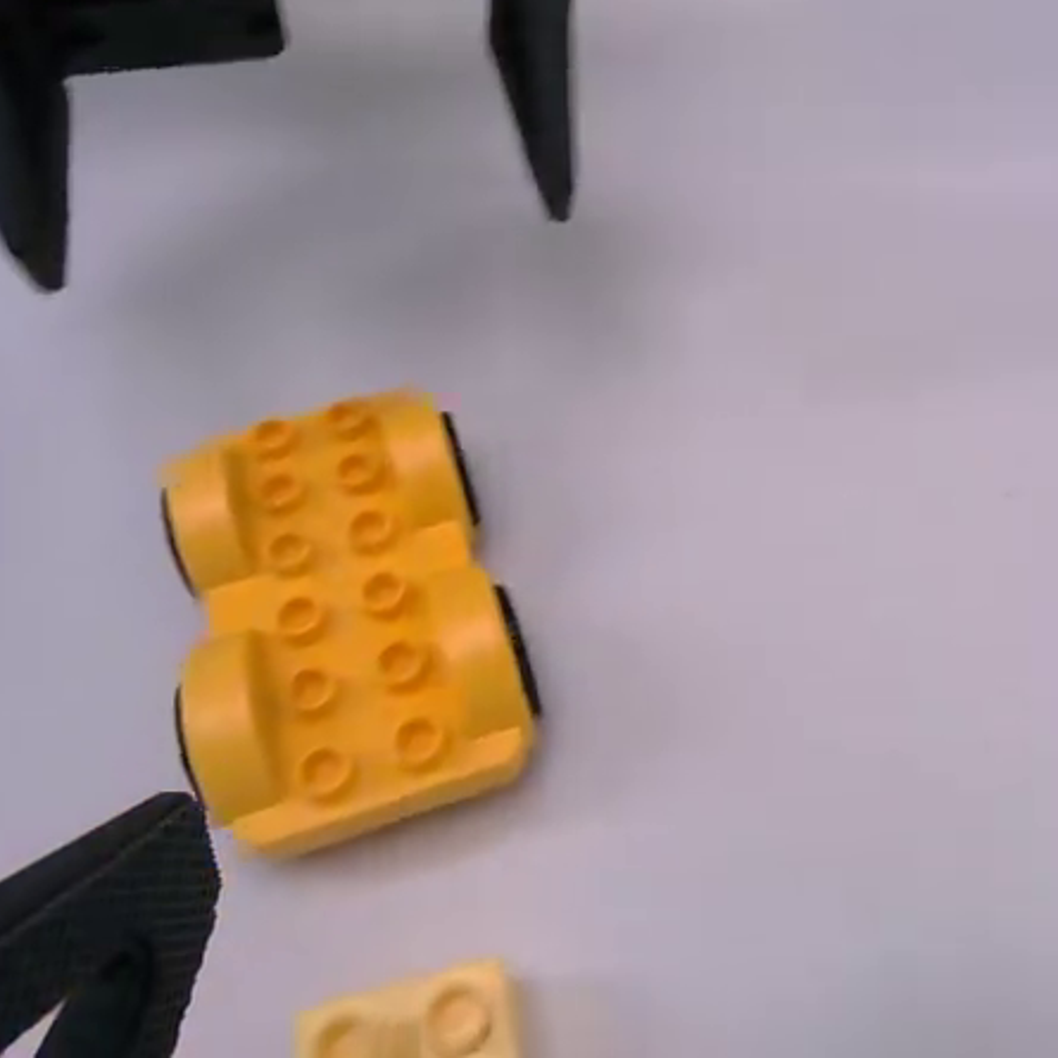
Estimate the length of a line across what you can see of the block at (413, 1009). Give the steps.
True size ~ 3.0 cm
Endpoints: (315, 1009), (519, 1009)
Size in pixels = 519 - 315 = 204 px
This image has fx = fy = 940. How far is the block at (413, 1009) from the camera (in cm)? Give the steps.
Distance = focal length * true size / size in pixels = 940 * 3.0 / 204 = 13.8 cm
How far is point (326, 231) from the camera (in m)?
0.281
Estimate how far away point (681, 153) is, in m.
0.307
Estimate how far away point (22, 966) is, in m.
0.068
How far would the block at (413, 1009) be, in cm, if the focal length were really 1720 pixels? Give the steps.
Distance = focal length * true size / size in pixels = 1720 * 3.0 / 204 = 25.3 cm
